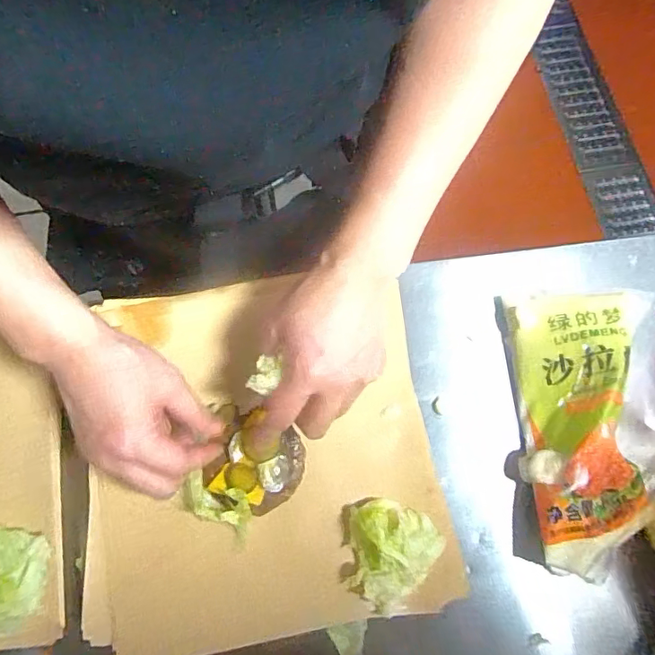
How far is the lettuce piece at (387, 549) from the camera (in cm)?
42.3
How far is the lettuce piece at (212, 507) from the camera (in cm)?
44.0
